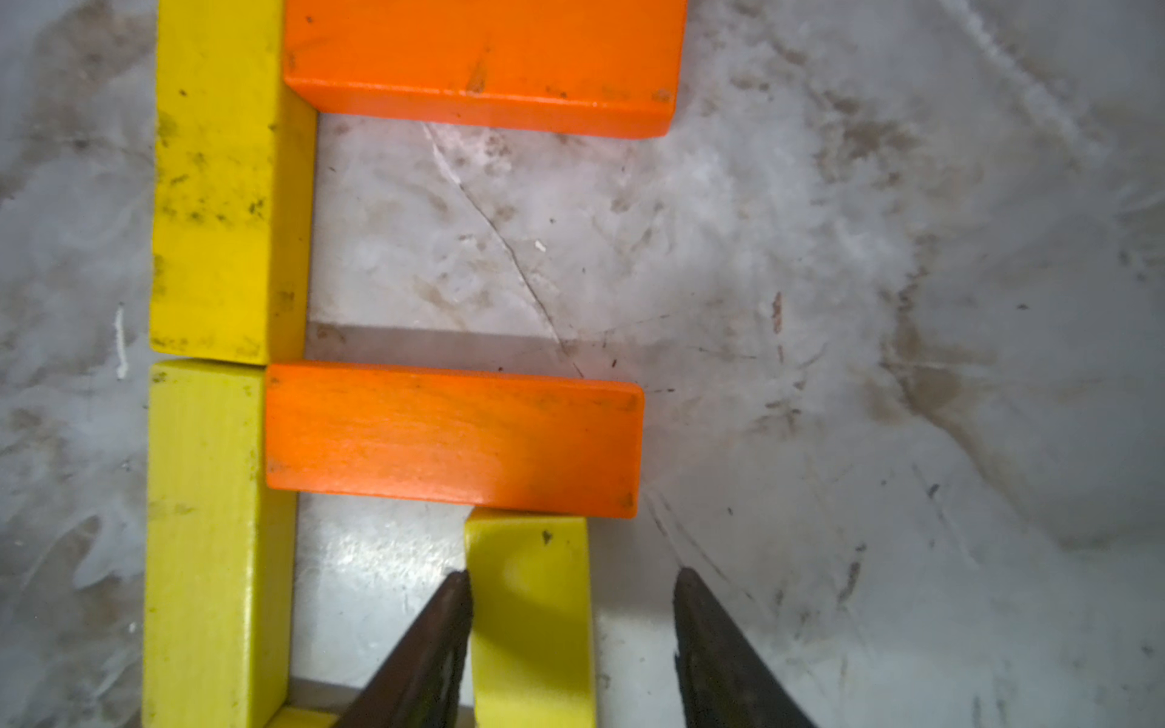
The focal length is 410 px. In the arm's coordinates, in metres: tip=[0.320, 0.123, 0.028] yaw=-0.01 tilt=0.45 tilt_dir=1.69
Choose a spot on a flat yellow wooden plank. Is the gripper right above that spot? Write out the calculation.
Flat yellow wooden plank: at (533, 630)
Going straight down, the gripper lands at: (577, 594)
Offset right in the picture: about -0.010 m
Offset up in the picture: about -0.007 m
Picture right, in the arm's axes = (cos(yaw), sin(yaw)) = (cos(-0.01), sin(-0.01)) = (1.000, -0.010)
Picture up, in the arm's axes = (-sin(yaw), cos(yaw)) = (0.010, 1.000)
Move = offset right * picture right + offset up * picture up = -0.010 * (1.000, -0.010) + (-0.007) * (0.010, 1.000) = (-0.010, -0.007) m
Target = tip + move = (0.320, 0.123) + (-0.010, -0.007) = (0.310, 0.116) m
Distance to move = sqrt((-0.010)^2 + (-0.007)^2) = 0.012 m
Lined up (within 0.02 m)? 0.012 < 0.02, so yes
